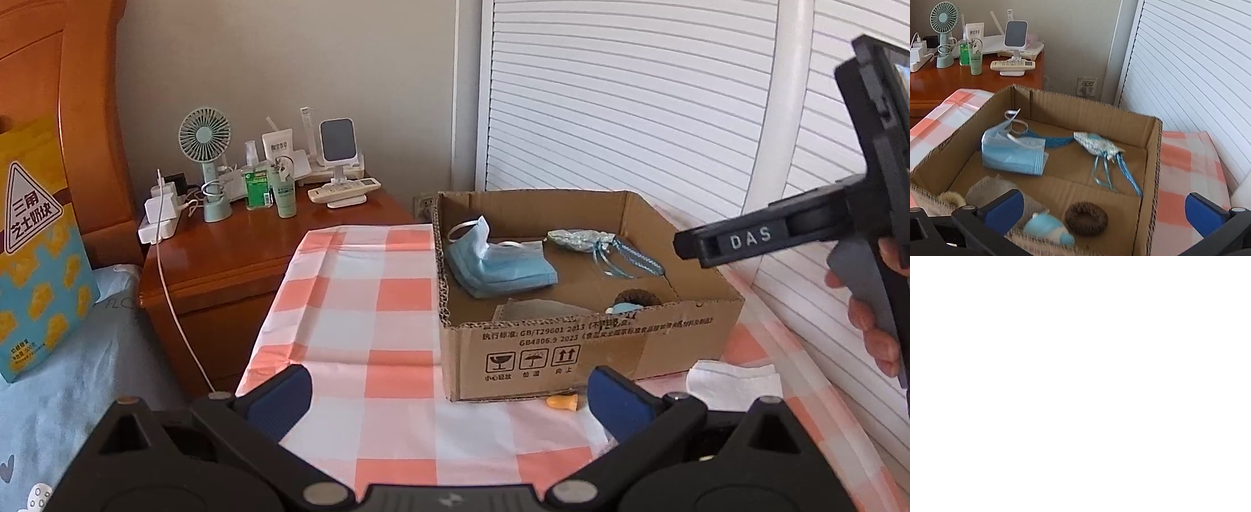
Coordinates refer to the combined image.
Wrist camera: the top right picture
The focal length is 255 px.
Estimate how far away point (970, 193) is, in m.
0.264
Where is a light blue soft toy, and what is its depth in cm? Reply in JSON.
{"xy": [1048, 229], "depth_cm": 21.8}
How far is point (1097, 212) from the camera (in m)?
0.284
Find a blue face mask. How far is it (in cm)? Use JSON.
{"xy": [1012, 153], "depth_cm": 30.6}
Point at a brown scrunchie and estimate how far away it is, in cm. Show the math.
Position in the image: (1086, 218)
Edge pixels: (1064, 219), (1108, 219)
Size in the image = 1108 − 1064 = 44 px
Actual size ≈ 5.0 cm
Distance from the camera = focal length × actual size ÷ size in the image = 255 × 5.0 ÷ 44 = 29.0 cm
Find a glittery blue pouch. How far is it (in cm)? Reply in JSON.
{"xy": [1095, 143], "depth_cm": 36.7}
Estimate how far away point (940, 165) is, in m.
0.248
